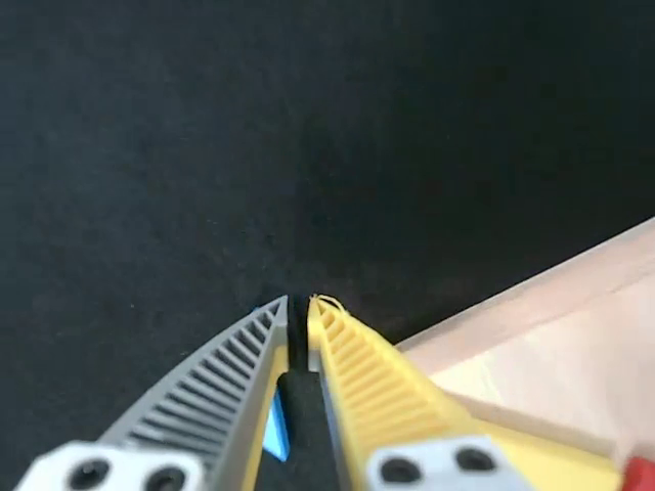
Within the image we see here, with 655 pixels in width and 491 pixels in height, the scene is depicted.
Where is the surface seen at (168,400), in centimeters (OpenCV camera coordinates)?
(-2.8, 3.0, 8.9)

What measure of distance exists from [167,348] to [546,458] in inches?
4.37

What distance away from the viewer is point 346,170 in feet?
0.411

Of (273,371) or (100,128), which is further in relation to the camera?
(100,128)

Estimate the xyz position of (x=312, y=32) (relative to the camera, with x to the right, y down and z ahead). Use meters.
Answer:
(-0.001, -0.054, 0.122)

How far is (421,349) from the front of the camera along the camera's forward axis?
12.4 cm

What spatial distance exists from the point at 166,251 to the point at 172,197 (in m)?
0.016

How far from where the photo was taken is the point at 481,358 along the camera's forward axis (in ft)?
0.413

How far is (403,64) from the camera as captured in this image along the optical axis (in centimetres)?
11.9

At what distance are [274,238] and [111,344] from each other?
6.2cm

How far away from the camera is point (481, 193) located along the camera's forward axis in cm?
12.1

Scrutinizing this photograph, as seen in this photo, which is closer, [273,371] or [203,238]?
[273,371]

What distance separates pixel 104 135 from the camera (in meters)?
0.134

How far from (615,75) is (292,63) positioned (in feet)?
0.263

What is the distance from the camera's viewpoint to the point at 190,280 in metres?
0.137

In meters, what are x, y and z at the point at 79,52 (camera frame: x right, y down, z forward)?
(-0.067, -0.053, 0.131)

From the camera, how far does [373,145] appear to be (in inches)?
4.86

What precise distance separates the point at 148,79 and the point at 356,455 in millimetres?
109

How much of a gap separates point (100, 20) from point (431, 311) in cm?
12.1

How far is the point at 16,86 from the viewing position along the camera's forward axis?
135 millimetres

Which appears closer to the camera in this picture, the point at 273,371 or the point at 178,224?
the point at 273,371
